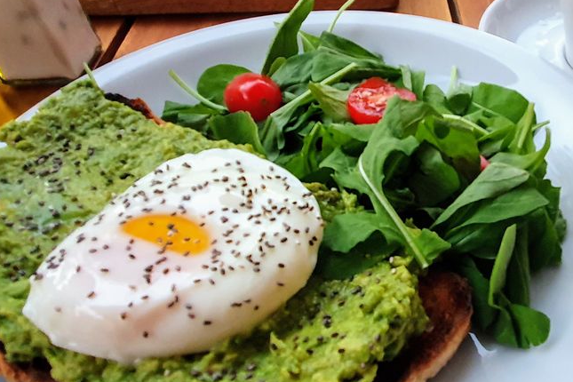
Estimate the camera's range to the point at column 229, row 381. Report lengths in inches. 8.0 in from the camera.
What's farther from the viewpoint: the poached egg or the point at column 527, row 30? The point at column 527, row 30, I'd say.
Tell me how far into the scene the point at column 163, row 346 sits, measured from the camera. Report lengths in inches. Its depth is about 8.3 in.
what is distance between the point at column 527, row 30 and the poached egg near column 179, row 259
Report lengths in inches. My estimate is 8.8 in.
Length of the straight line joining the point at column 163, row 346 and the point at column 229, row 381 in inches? My estimate is 0.9 in.
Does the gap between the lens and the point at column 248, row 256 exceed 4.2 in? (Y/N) Y
